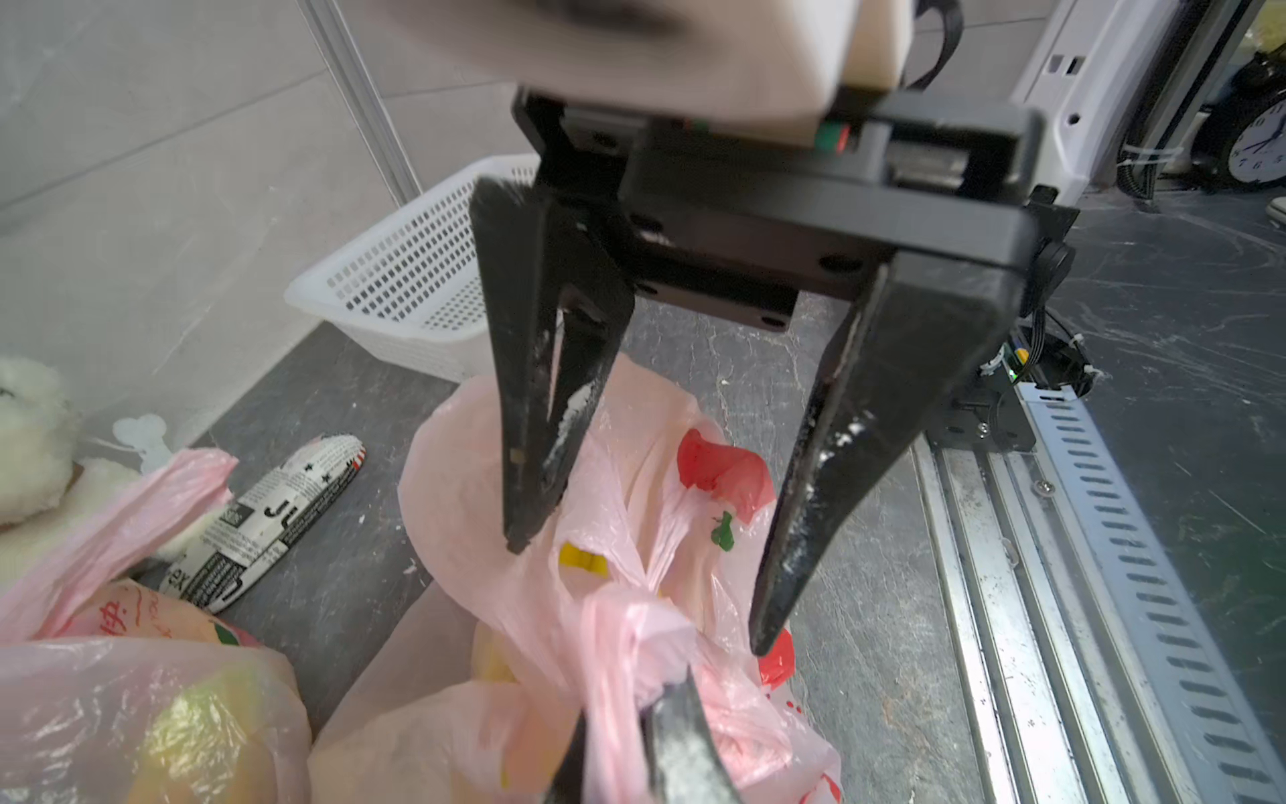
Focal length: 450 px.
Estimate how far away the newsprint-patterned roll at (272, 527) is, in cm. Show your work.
Real size ≈ 5.8 cm
Edges: (240, 495), (291, 547)
Size in the image = √((291 − 240)² + (547 − 495)²) = 73 px
Depth = focal length × real size / size in the image = 450 × 5.8 / 73 = 35.8 cm
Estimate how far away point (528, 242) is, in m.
0.094
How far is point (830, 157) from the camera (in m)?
0.079
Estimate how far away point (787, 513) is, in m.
0.086
